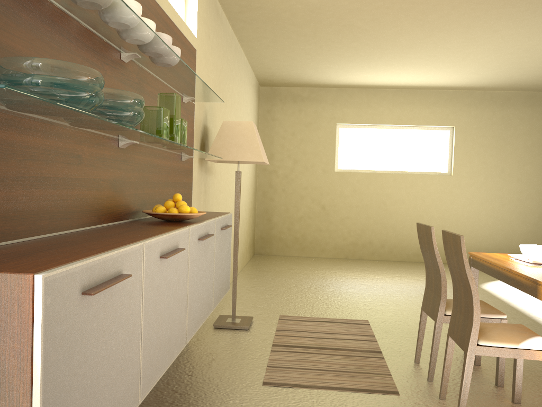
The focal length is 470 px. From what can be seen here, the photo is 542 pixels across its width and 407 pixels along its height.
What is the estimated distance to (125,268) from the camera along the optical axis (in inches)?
57.2

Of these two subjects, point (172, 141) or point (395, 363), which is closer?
point (172, 141)

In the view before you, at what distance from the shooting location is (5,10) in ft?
4.47

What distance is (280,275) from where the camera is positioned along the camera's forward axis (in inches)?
257

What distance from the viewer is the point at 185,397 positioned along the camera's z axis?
272 centimetres

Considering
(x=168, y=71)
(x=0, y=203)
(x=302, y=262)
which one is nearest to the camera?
(x=0, y=203)

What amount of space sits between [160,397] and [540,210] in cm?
751

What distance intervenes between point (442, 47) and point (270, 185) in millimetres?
3729

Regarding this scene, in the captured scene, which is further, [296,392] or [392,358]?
[392,358]

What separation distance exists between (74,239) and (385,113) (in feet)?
23.9

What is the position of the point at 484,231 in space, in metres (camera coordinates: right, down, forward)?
(3.67, 0.49, 8.09)

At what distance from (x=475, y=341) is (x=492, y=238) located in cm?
625

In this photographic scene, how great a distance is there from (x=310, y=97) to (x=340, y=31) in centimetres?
300

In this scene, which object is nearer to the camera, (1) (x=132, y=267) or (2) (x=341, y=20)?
(1) (x=132, y=267)

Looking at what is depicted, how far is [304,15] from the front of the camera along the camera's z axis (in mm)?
4794

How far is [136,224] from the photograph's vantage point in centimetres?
222

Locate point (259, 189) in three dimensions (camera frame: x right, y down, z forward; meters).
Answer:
(-0.20, -0.24, 8.39)

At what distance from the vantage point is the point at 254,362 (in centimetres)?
330

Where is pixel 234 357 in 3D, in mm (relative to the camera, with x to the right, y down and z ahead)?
(-260, 1108, 3372)

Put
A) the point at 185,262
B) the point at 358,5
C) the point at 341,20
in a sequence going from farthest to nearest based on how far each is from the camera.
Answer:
the point at 341,20 > the point at 358,5 > the point at 185,262

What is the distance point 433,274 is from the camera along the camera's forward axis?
10.5 ft

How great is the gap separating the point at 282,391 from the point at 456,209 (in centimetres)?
622

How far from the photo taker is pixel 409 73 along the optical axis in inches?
276
